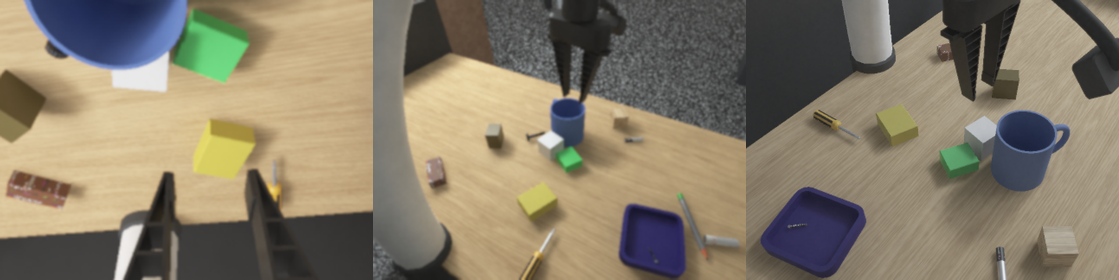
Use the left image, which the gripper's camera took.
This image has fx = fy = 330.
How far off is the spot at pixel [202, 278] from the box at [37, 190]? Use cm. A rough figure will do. 39
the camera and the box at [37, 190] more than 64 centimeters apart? No
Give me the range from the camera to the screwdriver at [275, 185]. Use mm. 394
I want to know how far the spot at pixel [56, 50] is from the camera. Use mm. 260
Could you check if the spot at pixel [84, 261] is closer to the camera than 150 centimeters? Yes
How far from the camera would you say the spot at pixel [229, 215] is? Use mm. 467
